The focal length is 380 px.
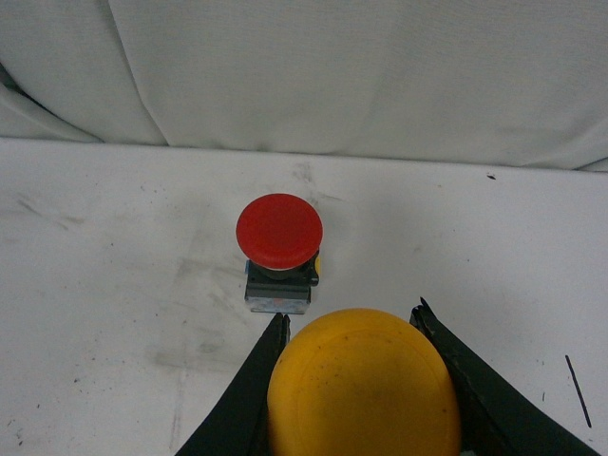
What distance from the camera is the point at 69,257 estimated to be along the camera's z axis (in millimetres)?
230

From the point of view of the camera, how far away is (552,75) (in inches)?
7.96

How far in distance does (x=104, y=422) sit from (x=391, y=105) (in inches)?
9.16

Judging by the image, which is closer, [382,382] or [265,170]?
[382,382]

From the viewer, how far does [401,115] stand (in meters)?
0.23

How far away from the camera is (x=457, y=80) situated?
0.21m

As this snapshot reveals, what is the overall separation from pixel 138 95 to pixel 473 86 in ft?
0.64

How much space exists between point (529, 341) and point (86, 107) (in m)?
0.31

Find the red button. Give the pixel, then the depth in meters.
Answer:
(279, 231), 0.164 meters

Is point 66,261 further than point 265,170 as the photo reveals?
No

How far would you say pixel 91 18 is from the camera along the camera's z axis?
0.583 ft

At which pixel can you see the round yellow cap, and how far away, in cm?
(360, 391), 6.8 cm

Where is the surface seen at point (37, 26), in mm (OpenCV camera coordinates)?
(-128, -99, 180)

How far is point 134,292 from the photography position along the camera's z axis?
222mm

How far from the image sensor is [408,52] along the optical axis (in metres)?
0.19

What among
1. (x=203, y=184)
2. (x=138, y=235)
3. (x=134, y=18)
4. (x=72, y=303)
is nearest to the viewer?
(x=134, y=18)

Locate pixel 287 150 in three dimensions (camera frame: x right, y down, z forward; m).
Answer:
(-0.013, -0.060, 0.276)

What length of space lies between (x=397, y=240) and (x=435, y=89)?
0.312 feet

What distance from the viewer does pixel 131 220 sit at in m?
0.24
